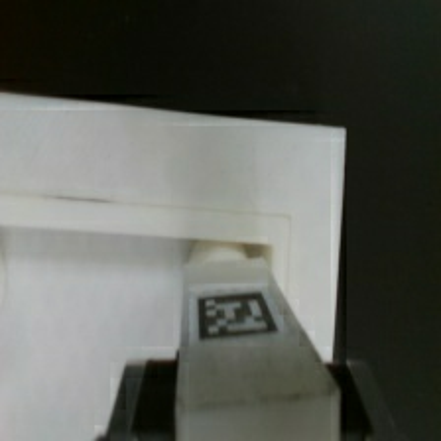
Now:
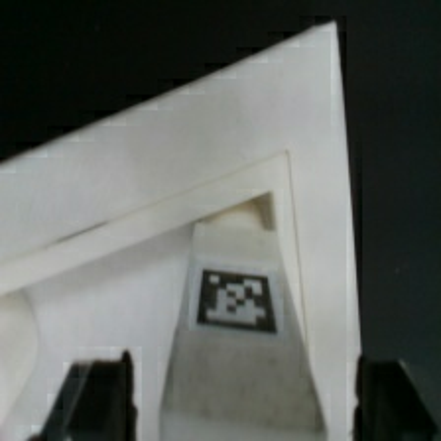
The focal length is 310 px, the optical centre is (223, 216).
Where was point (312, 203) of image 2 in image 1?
[303, 274]
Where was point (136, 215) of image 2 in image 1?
[140, 208]
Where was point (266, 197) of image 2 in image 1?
[264, 248]
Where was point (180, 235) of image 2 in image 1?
[170, 248]
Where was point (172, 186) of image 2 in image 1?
[180, 197]
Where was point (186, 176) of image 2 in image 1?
[194, 194]
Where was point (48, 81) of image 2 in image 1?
[66, 38]
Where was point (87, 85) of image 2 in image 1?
[105, 63]
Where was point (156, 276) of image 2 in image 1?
[140, 278]
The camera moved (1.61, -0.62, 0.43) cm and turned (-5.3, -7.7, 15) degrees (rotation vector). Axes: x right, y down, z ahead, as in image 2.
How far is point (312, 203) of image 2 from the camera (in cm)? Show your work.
In image 1: (303, 274)
Lens distortion: small, but non-square pixels can throw off triangulation
Estimated depth: about 11.4 cm
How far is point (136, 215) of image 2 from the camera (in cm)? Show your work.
In image 1: (140, 208)
Lens distortion: small
Without the rotation = (140, 208) rotated by (5.3, 7.7, -15) degrees = (180, 196)
Parallax in x = 180 - 136 = 44 px
Pixels from centre = 180 - 223 = -43 px
Depth = (focal length * move right - pixels from centre * move ahead) / parallax = (310 * 1.61 - (-43) * 0.43) / 44 = (499.1 - (-18.49)) / 44 = 517.59 / 44 = 11.8 cm
